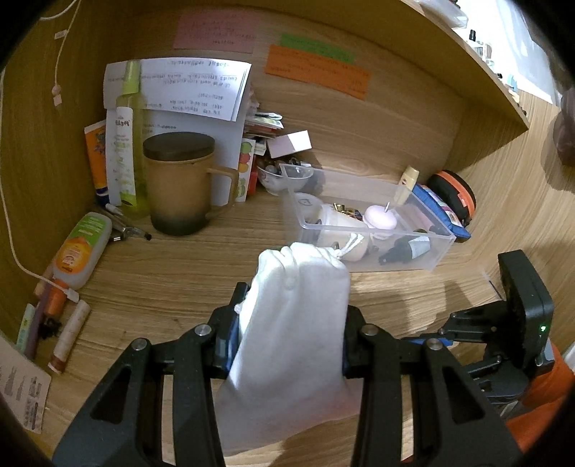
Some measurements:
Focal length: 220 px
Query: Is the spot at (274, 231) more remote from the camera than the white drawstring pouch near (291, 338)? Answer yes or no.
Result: Yes
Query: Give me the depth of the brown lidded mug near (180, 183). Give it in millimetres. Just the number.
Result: 211
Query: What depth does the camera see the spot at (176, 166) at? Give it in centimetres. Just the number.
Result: 19.7
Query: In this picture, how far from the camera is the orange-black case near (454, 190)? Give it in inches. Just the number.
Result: 15.7
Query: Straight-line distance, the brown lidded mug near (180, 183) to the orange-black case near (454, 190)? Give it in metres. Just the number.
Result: 0.539
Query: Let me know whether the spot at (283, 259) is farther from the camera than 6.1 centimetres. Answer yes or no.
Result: Yes
